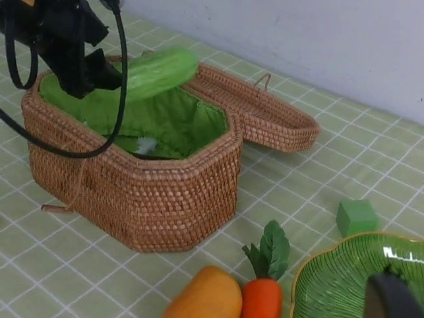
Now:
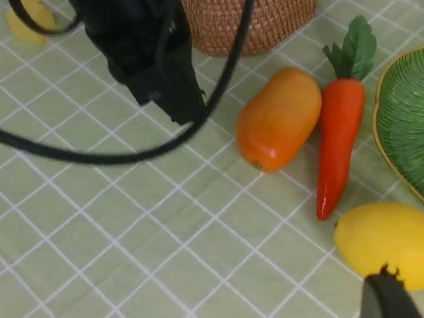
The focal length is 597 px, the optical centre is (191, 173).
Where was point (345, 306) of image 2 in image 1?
out of view
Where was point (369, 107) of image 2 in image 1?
[287, 305]
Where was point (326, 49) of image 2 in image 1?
[245, 248]
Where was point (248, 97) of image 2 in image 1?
[173, 294]
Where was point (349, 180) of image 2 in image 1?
out of view
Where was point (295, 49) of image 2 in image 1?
[218, 247]
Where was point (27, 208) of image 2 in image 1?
out of view
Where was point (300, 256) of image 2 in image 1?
out of view
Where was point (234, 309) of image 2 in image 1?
out of view
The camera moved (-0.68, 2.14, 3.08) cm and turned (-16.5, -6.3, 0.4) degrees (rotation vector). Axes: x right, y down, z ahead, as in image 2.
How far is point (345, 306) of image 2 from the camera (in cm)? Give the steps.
In image 1: out of view, so can't triangulate
Depth by eye ≈ 48.3 cm
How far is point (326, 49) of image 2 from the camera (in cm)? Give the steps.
In image 1: (245, 248)
Lens distortion: small
Corrected for the turn = (245, 248) rotated by (16.5, 6.3, -0.4) degrees = (313, 74)
Shift in y = 74 − 49 = 25 px
Pixels from centre = 74 − 173 = -99 px
Depth = (focal length × move down − pixels from centre × move ahead) ÷ shift = (597 × 2.14 − (-99) × 3.08) ÷ 25 = (1277.58 − (-304.92)) ÷ 25 = 1582.5 ÷ 25 = 63.3 cm
